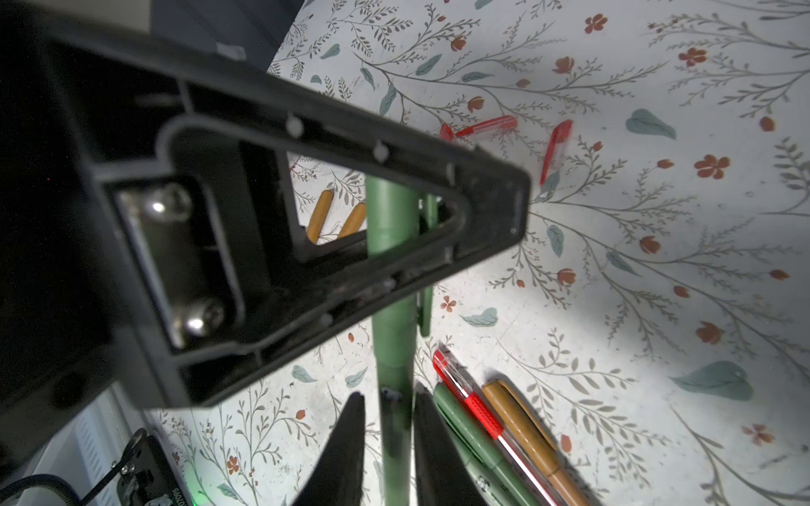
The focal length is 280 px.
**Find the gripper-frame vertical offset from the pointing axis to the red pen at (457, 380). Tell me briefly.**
Go 4 inches down.

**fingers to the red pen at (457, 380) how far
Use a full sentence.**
The separation between the fingertips and the red pen at (457, 380) measures 5 inches.

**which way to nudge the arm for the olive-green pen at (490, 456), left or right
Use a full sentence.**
To bring the tool in line with the olive-green pen at (490, 456), nudge it right.

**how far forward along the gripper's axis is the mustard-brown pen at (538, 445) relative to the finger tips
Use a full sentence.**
The approach depth from the fingertips to the mustard-brown pen at (538, 445) is about 2 inches.

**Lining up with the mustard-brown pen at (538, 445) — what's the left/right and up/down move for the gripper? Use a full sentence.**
To line the gripper up with the mustard-brown pen at (538, 445), it should move 4 inches right and 4 inches down.

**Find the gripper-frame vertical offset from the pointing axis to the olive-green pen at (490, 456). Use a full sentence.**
Measured in the wrist cam image, the olive-green pen at (490, 456)'s vertical distance from the end effector's aim line is 4 inches down.

